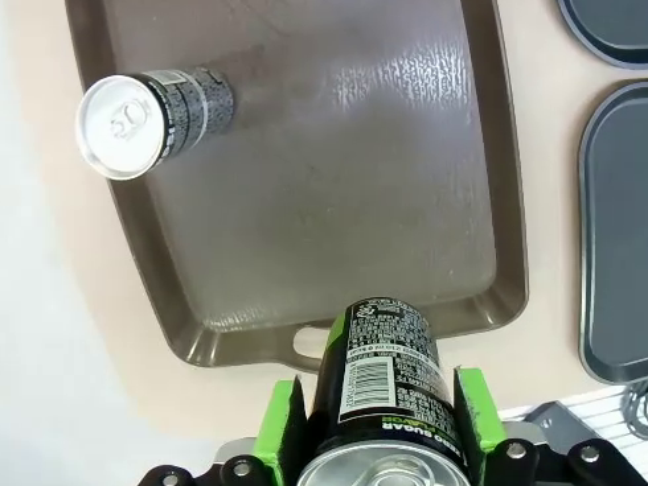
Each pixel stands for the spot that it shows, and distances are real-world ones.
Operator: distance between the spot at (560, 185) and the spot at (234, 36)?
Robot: It's about 25.4 centimeters.
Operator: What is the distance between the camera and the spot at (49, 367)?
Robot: It's about 44.6 centimeters away.
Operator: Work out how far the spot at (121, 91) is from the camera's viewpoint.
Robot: Looks like 21.0 centimeters.
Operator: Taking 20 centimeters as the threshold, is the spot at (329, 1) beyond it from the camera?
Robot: yes
